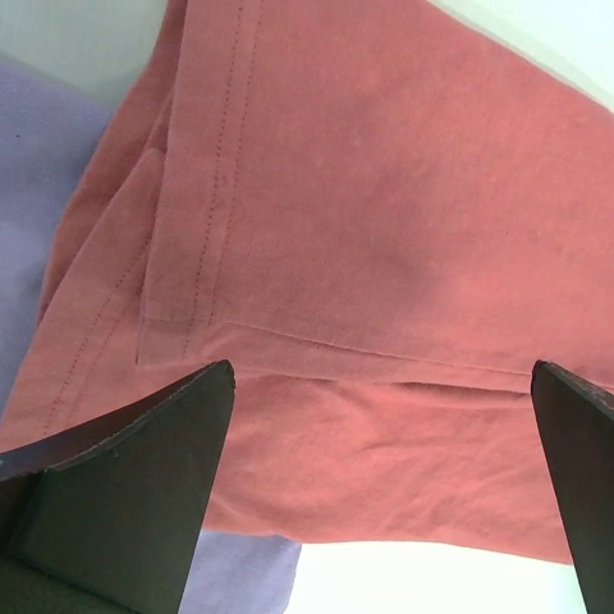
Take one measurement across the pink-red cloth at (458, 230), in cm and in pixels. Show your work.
Real span: about 22.9 cm
Opposite edges: (365, 540), (513, 53)
Span in the image = sqrt((513 - 365)^2 + (540 - 53)^2) = 509 px
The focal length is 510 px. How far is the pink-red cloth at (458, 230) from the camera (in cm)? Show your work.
Distance = focal length * real span / span in the image = 510 * 22.9 / 509 = 22.9 cm
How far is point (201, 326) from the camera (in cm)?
17.7
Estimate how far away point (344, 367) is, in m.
0.20
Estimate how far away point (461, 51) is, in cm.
19.0
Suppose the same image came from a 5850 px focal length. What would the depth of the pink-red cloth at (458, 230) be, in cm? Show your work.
Distance = focal length * real span / span in the image = 5850 * 22.9 / 509 = 263.2 cm
